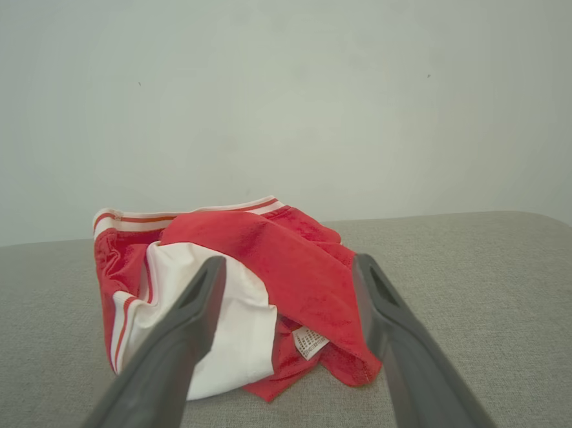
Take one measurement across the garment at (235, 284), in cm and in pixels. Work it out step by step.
True span: about 12.4 cm
Opposite edges: (230, 207), (243, 384)
Span in the image = sqrt((243 - 230)^2 + (384 - 207)^2) = 177 px
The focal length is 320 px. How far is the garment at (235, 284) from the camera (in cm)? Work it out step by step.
Depth = focal length * true span / span in the image = 320 * 12.4 / 177 = 22.4 cm
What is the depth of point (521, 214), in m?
0.470
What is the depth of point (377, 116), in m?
0.598
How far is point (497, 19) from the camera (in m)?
0.513
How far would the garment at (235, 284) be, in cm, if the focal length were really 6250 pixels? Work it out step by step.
Depth = focal length * true span / span in the image = 6250 * 12.4 / 177 = 437.9 cm
